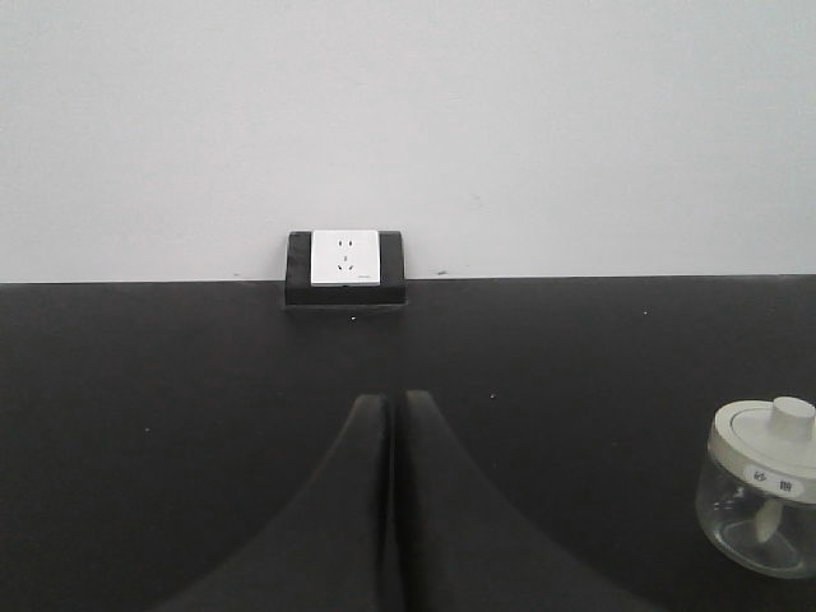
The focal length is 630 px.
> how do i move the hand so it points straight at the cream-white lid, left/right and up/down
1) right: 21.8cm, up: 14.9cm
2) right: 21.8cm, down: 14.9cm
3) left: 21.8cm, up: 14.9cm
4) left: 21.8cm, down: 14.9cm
2
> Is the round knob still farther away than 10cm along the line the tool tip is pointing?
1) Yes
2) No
1
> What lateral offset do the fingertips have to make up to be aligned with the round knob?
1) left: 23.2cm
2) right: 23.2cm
2
